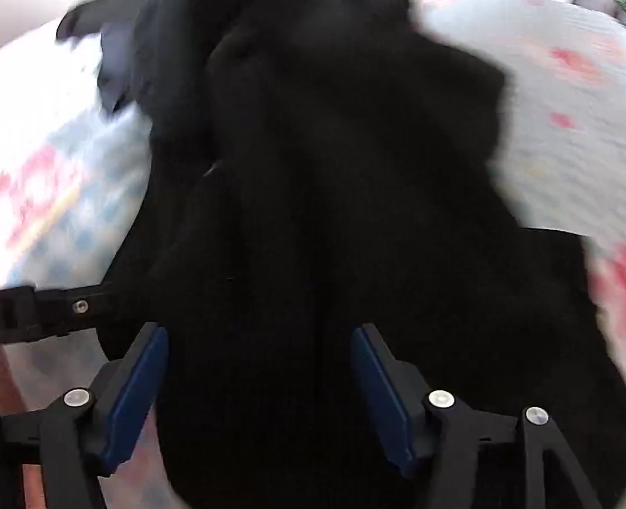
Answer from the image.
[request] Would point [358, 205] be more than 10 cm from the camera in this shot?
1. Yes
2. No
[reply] 1. Yes
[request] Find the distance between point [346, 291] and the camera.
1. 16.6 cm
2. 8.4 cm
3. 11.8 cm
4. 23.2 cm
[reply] 1. 16.6 cm
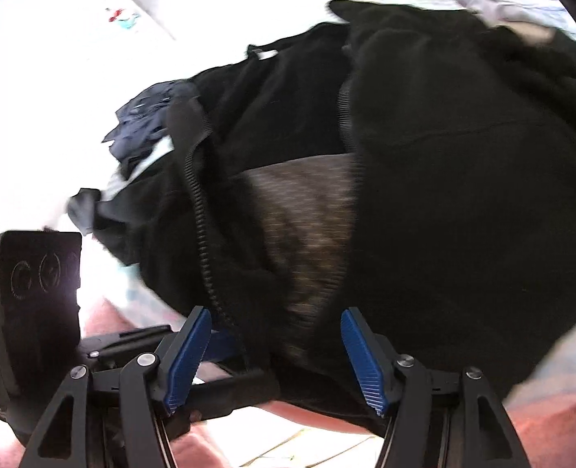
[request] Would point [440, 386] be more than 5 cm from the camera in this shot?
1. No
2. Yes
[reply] 2. Yes
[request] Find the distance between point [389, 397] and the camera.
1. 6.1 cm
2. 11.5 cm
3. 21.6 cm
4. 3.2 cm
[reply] 1. 6.1 cm
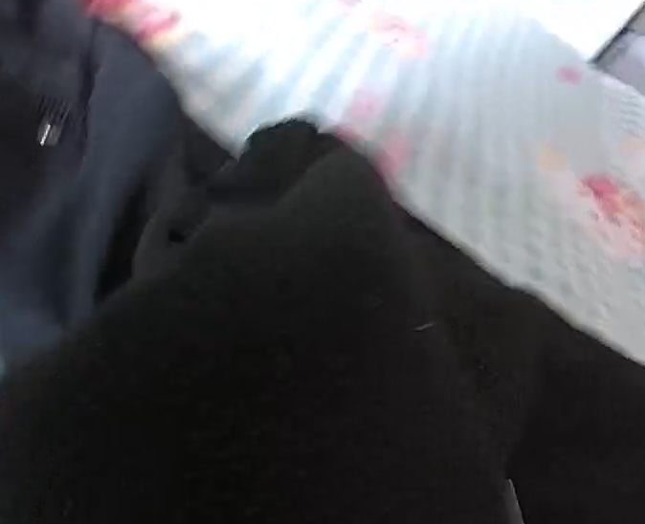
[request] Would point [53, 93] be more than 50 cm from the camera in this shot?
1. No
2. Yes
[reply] 1. No
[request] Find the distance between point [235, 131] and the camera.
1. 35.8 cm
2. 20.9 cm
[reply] 1. 35.8 cm
